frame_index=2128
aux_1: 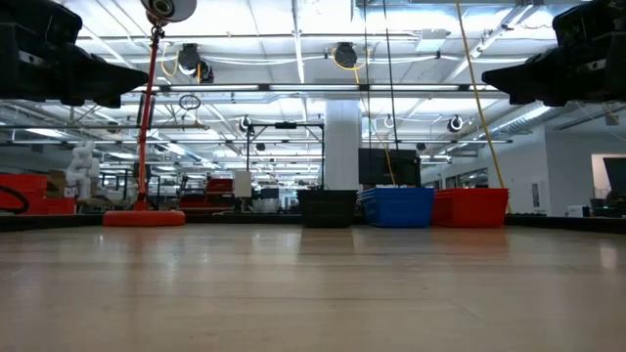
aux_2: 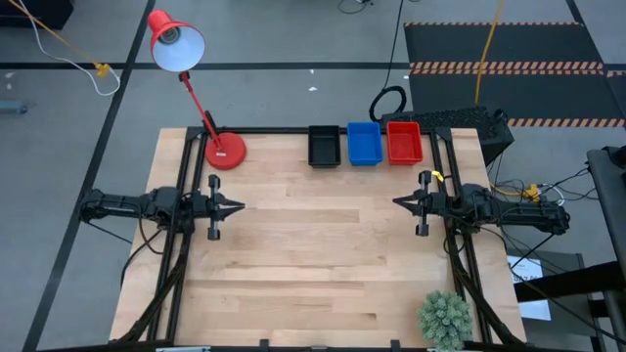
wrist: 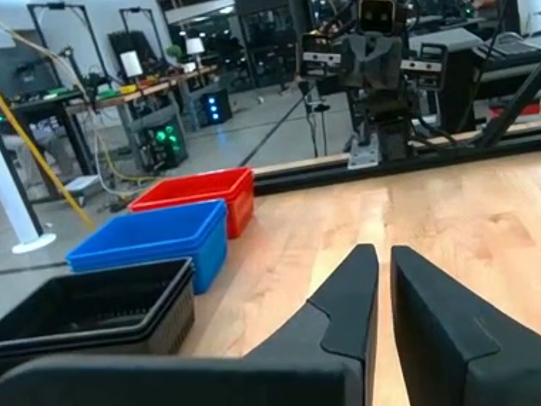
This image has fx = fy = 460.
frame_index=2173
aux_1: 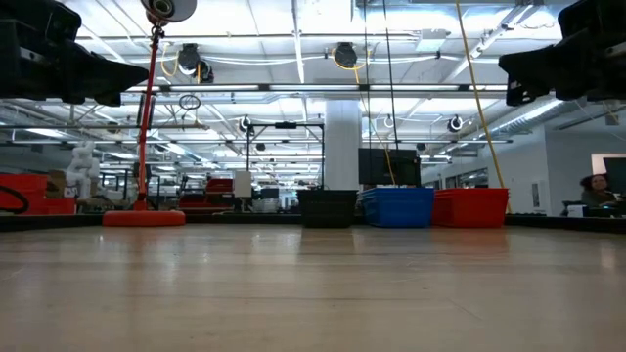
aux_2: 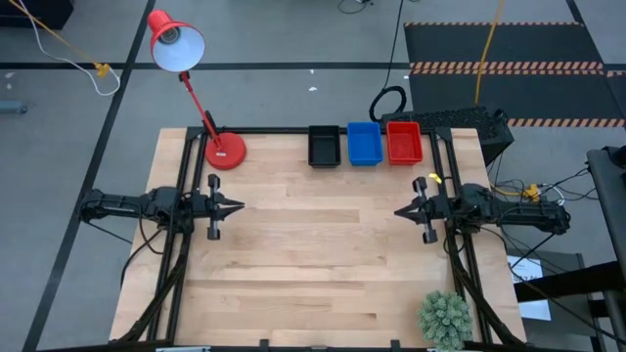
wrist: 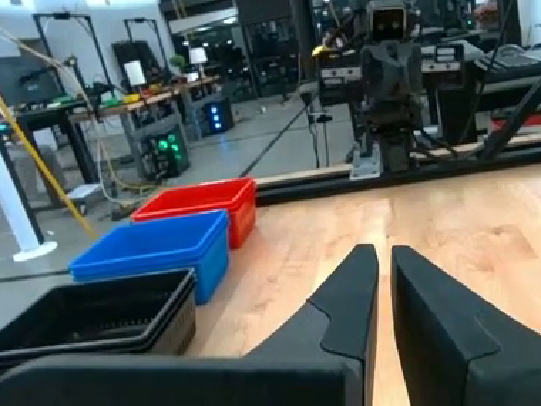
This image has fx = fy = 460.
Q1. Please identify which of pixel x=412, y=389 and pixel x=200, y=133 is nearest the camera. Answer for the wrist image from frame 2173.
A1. Of pixel x=412, y=389 and pixel x=200, y=133, the shallower in depth is pixel x=412, y=389.

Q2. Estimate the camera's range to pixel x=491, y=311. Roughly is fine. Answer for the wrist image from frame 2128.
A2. The depth of pixel x=491, y=311 is 7 centimetres.

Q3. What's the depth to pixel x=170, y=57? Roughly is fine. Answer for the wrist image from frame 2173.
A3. The distance between the camera and pixel x=170, y=57 comes out to 515 centimetres.

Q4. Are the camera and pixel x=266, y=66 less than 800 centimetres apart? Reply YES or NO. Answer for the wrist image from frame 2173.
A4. YES

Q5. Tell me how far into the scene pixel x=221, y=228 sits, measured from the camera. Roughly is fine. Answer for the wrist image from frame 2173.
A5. Seen from the camera, pixel x=221, y=228 lies at a depth of 57 centimetres.

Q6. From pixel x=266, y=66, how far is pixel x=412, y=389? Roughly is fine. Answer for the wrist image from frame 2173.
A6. Between pixel x=266, y=66 and pixel x=412, y=389, the distance is 498 centimetres.

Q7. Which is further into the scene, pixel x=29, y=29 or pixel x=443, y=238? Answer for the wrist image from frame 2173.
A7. In terms of distance to the camera, between pixel x=29, y=29 and pixel x=443, y=238 the larger belongs to pixel x=29, y=29.

